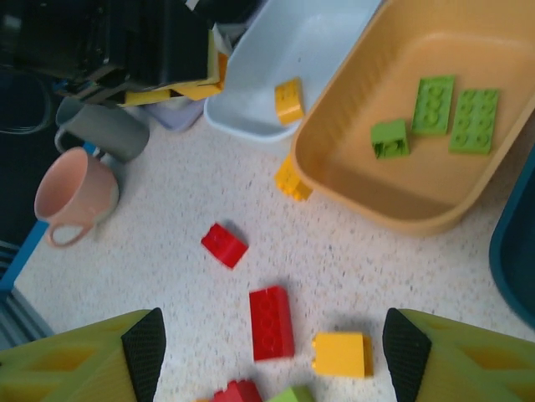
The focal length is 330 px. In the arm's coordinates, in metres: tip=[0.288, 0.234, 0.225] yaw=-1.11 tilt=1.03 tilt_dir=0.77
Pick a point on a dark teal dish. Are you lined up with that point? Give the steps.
Dark teal dish: pixel (521, 218)
Going straight down, the gripper lands at: (394, 361)
Offset right in the picture: about 0.109 m
Offset up in the picture: about 0.088 m
Picture right, in the arm's axes = (cos(yaw), sin(yaw)) = (cos(-1.11), sin(-1.11)) = (0.445, -0.896)
Picture up, in the arm's axes = (-sin(yaw), cos(yaw)) = (0.896, 0.445)
Move = offset right * picture right + offset up * picture up = 0.109 * (0.445, -0.896) + 0.088 * (0.896, 0.445) = (0.127, -0.059) m
Target = tip + move = (0.288, 0.234) + (0.127, -0.059) = (0.415, 0.175) m
Length of the move = sqrt(0.127^2 + (-0.059)^2) = 0.140 m
Lined up (within 0.02 m)? 0.140 >= 0.02, so no
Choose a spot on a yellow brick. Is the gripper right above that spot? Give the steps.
Yellow brick: pixel (343, 352)
Going straight down, the gripper lands at: (394, 361)
Offset right in the picture: about -0.031 m
Offset up in the picture: about 0.007 m
Picture right, in the arm's axes = (cos(yaw), sin(yaw)) = (cos(-1.11), sin(-1.11)) = (0.445, -0.896)
Picture up, in the arm's axes = (-sin(yaw), cos(yaw)) = (0.896, 0.445)
Move = offset right * picture right + offset up * picture up = -0.031 * (0.445, -0.896) + 0.007 * (0.896, 0.445) = (-0.008, 0.031) m
Target = tip + move = (0.288, 0.234) + (-0.008, 0.031) = (0.280, 0.265) m
Length of the move = sqrt((-0.008)^2 + 0.031^2) = 0.032 m
Lined up (within 0.02 m)? 0.032 >= 0.02, so no
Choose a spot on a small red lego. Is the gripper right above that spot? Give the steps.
Small red lego: pixel (247, 389)
Going straight down, the gripper lands at: (394, 361)
Offset right in the picture: about -0.126 m
Offset up in the picture: about -0.019 m
Picture right, in the arm's axes = (cos(yaw), sin(yaw)) = (cos(-1.11), sin(-1.11)) = (0.445, -0.896)
Picture up, in the arm's axes = (-sin(yaw), cos(yaw)) = (0.896, 0.445)
Move = offset right * picture right + offset up * picture up = -0.126 * (0.445, -0.896) + (-0.019) * (0.896, 0.445) = (-0.073, 0.104) m
Target = tip + move = (0.288, 0.234) + (-0.073, 0.104) = (0.215, 0.338) m
Length of the move = sqrt((-0.073)^2 + 0.104^2) = 0.127 m
Lined up (within 0.02 m)? 0.127 >= 0.02, so no
